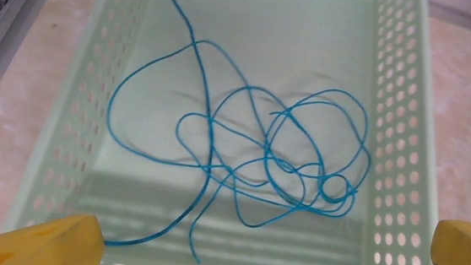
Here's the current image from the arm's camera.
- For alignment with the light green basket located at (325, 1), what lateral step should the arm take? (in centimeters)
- 6.4 centimeters to the right, approximately.
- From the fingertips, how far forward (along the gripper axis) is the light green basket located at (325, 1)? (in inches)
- Roughly 12.4 inches ahead of the tips.
